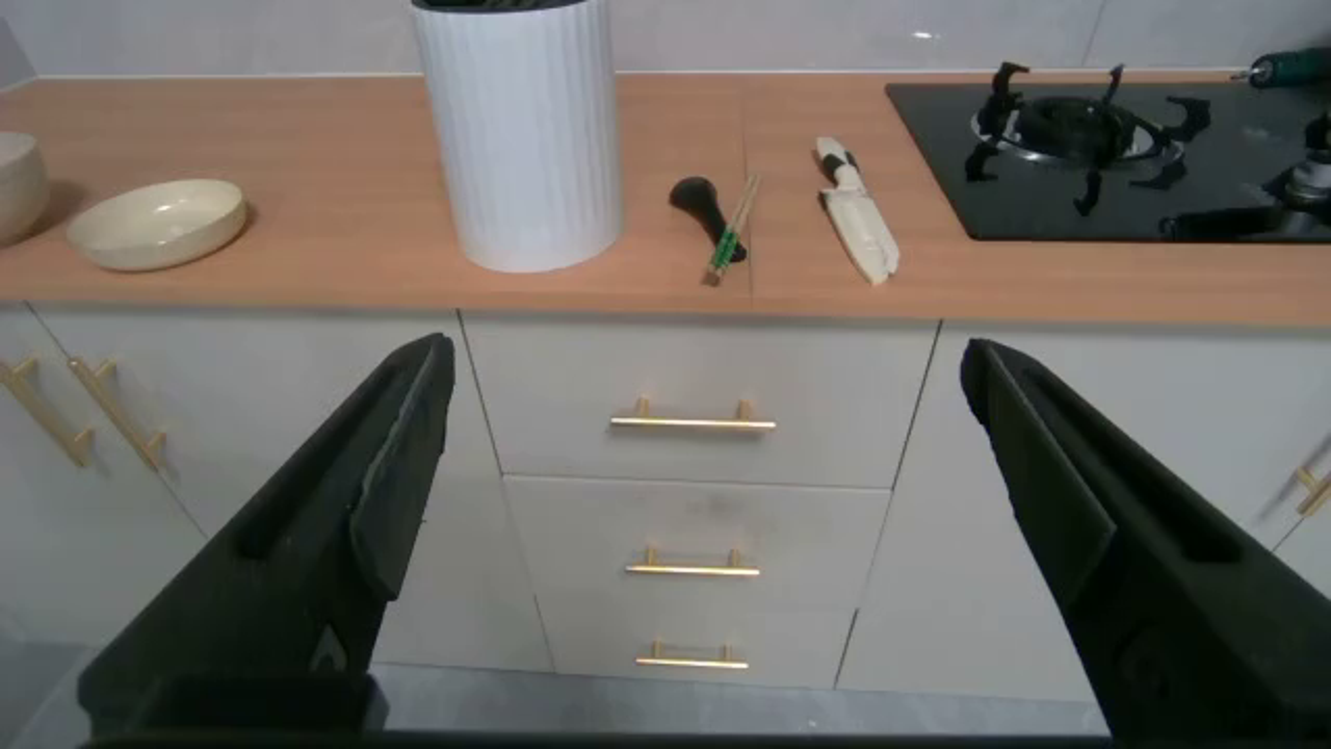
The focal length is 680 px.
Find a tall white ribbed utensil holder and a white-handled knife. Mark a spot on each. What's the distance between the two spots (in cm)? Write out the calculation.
Tall white ribbed utensil holder: at (520, 127), depth ≈ 46.4 cm
White-handled knife: at (853, 209), depth ≈ 58.0 cm
Difference in the image plane ≈ 26.0 cm
Depth difference = 58.0 − 46.4 = 11.6 cm
Total distance = √(difference in the image plane² + depth difference²) = √(26.0² + 11.6²) = 28.5 cm
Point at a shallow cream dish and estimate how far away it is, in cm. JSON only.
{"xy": [154, 221], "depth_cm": 61.2}
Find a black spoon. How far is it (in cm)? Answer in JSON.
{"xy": [710, 204], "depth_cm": 58.1}
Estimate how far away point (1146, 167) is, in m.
0.666
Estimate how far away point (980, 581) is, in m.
0.748
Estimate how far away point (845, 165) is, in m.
0.643
